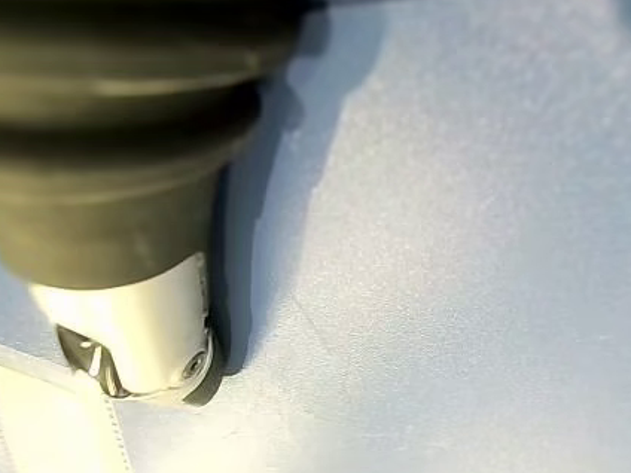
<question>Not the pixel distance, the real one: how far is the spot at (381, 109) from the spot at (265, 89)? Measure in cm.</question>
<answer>2.5</answer>
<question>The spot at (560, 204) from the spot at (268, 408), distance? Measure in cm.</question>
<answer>8.7</answer>
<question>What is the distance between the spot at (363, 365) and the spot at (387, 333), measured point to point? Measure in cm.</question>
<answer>1.1</answer>
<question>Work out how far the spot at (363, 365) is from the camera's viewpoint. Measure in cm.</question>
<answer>10.1</answer>
